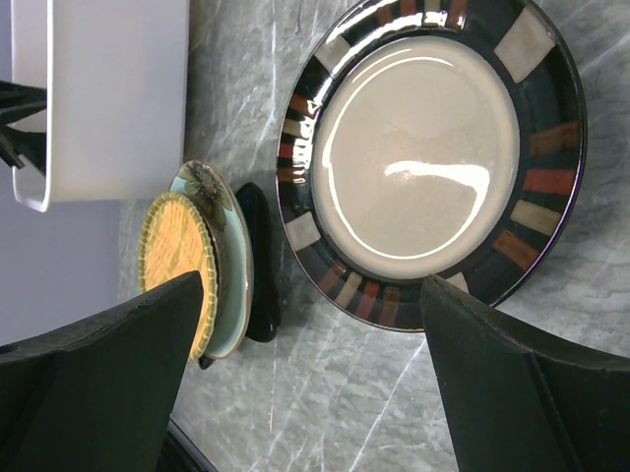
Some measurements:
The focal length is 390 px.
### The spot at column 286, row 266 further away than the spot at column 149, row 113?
No.

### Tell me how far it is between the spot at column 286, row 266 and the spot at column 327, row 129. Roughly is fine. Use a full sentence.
From the spot at column 286, row 266 to the spot at column 327, row 129 it is 0.15 m.

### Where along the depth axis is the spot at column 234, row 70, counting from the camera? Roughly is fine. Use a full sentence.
The spot at column 234, row 70 lies at roughly 0.45 m from the camera.

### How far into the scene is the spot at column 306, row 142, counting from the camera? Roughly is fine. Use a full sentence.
The image puts the spot at column 306, row 142 at a depth of 0.32 m.

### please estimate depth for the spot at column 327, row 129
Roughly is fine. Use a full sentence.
The distance between the camera and the spot at column 327, row 129 comes out to 0.31 m.

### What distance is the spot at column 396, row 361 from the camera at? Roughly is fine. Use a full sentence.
The scene depth at the spot at column 396, row 361 is 0.30 m.

